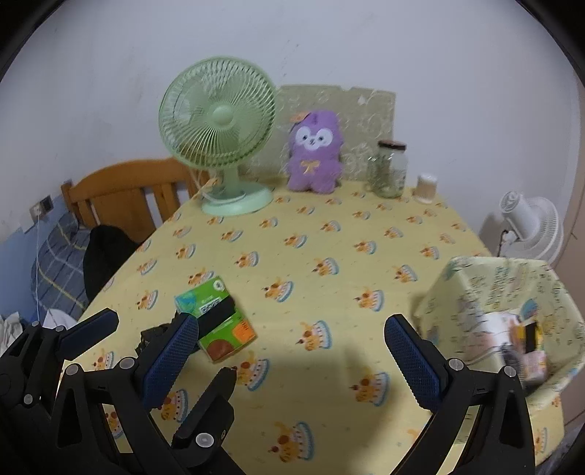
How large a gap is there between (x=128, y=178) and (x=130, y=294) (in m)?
0.629

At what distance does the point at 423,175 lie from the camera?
1.558ft

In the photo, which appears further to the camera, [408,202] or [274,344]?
[408,202]

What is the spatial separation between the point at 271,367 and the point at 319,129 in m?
0.513

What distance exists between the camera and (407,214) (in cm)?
44.7

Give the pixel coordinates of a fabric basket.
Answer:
(512, 318)

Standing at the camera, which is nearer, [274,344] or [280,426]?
[280,426]

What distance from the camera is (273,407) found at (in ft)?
0.541

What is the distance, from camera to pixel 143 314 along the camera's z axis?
0.815 ft

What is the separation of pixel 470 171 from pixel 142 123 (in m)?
1.108

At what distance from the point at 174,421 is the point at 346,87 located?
28.46 inches

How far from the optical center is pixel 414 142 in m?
0.521

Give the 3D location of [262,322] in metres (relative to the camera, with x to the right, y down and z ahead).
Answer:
(-0.032, 0.080, 0.245)

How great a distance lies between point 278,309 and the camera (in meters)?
0.260

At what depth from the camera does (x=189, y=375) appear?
0.613 feet

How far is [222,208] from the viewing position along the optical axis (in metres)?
0.463

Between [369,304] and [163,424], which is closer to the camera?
[163,424]

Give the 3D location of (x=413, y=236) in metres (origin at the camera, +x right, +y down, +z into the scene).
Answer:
(0.226, -0.028, 0.374)
